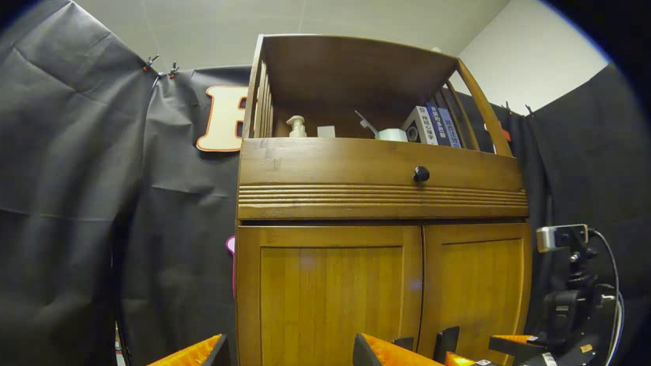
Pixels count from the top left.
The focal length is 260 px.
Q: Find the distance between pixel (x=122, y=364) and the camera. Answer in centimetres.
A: approx. 31 centimetres
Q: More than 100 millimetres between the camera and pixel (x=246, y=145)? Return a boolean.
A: true
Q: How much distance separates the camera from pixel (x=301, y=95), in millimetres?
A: approx. 757 millimetres
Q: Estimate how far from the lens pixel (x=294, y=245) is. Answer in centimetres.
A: approx. 31 centimetres
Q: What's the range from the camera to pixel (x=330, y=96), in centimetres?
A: approx. 77 centimetres
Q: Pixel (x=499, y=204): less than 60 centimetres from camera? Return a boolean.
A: true
